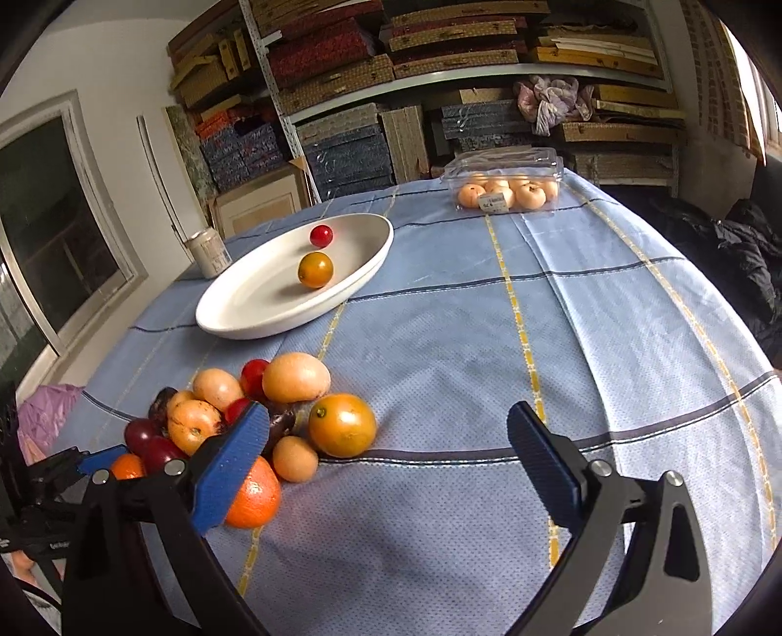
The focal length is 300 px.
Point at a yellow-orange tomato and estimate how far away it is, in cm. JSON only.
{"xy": [316, 268], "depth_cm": 30.0}
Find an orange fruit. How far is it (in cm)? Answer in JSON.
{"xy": [256, 502], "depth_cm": 12.7}
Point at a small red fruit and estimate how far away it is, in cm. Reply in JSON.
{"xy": [321, 235], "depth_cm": 40.0}
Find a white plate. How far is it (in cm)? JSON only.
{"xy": [259, 297], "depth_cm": 35.7}
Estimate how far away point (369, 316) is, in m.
0.271
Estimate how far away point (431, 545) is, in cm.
11.4
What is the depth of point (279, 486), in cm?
14.6
